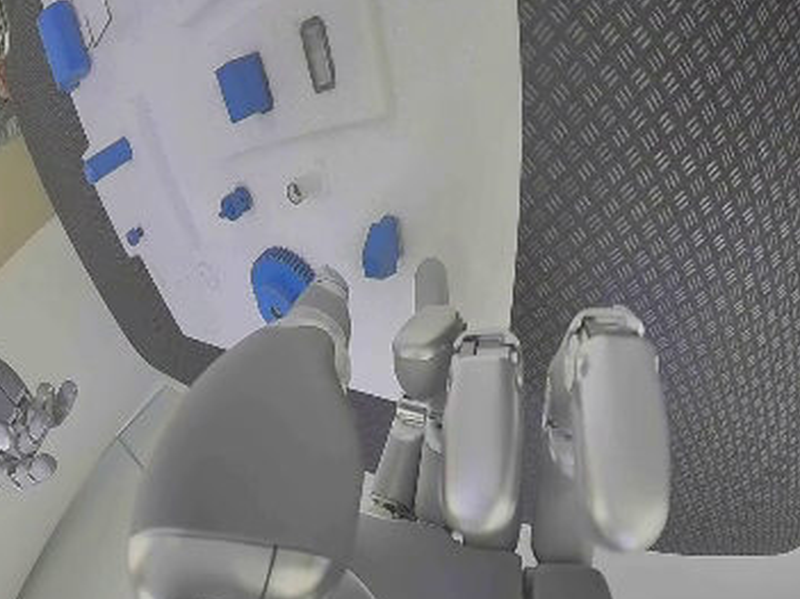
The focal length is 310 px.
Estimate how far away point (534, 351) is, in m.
0.157
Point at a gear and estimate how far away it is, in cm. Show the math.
Position in the image: (279, 279)
Opposite edges: (258, 302), (296, 254)
Size in pixels = √((296 − 258)² + (302 − 254)²) = 61 px
Real size ≈ 4.0 cm
Distance from the camera = focal length × real size / size in pixels = 310 × 4.0 / 61 = 20.3 cm
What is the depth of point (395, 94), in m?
0.112
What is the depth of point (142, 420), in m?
1.307
